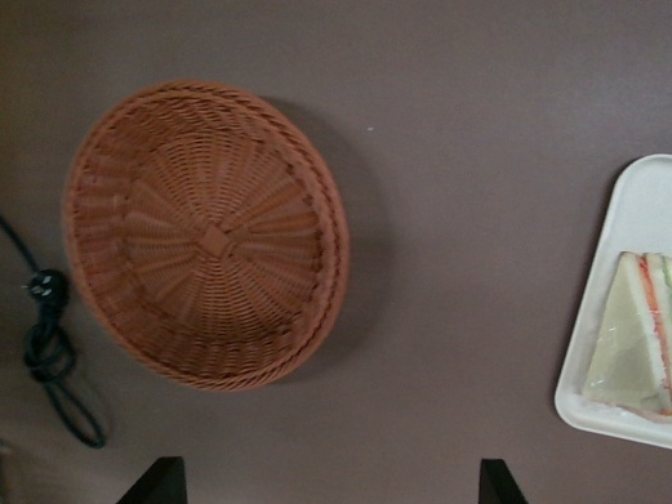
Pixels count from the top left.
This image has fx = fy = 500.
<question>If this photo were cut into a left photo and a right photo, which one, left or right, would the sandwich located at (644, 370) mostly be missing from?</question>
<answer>left</answer>
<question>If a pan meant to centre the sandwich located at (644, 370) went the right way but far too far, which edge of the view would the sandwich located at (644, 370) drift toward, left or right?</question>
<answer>left</answer>
